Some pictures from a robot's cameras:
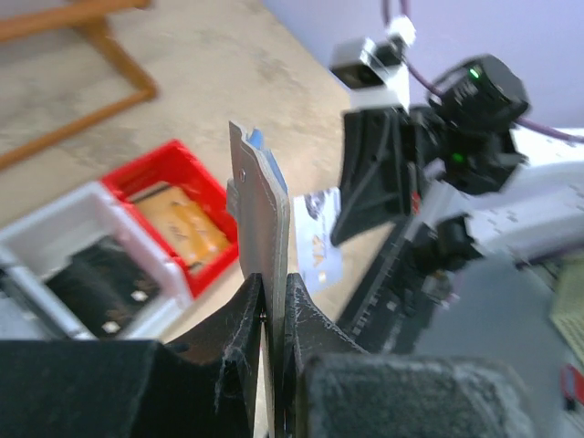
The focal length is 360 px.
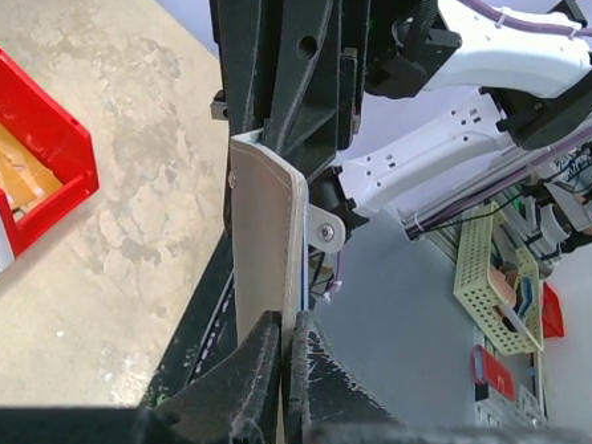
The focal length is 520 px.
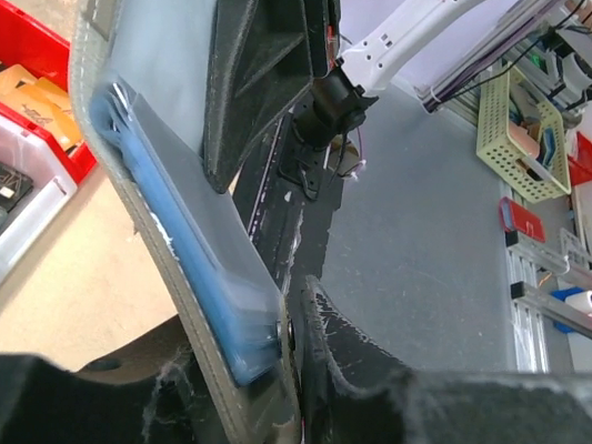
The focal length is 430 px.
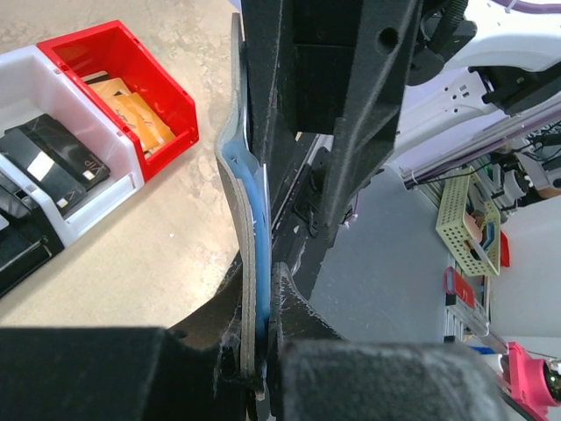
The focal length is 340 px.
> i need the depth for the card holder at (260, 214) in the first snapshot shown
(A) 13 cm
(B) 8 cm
A
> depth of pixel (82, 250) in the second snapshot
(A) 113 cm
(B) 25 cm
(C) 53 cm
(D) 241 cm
C
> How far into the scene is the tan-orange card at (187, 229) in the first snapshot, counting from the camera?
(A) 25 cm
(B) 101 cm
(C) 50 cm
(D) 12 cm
C
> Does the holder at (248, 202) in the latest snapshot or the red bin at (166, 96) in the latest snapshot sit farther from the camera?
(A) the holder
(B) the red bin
B
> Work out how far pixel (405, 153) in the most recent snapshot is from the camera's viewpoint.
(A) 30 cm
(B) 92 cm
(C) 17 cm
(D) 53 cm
B
